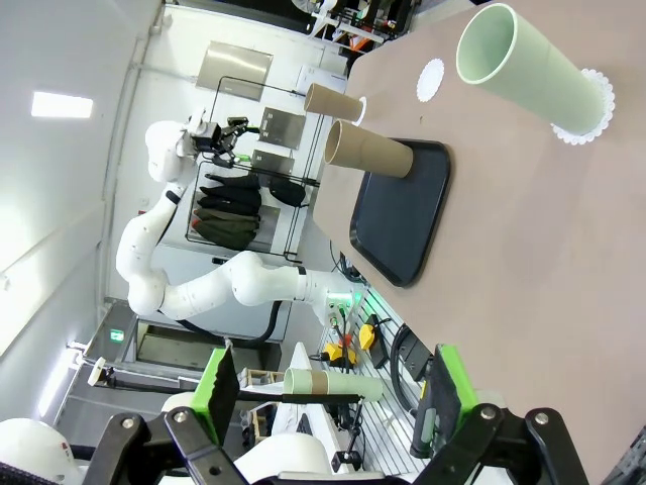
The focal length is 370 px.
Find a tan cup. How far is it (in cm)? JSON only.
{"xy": [353, 147], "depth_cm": 62.6}
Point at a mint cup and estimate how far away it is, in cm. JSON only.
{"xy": [512, 68], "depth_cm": 24.8}
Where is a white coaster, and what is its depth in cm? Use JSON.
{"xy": [429, 81], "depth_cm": 65.6}
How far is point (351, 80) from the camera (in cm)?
112.5
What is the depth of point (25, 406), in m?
2.021
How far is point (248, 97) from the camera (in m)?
4.160
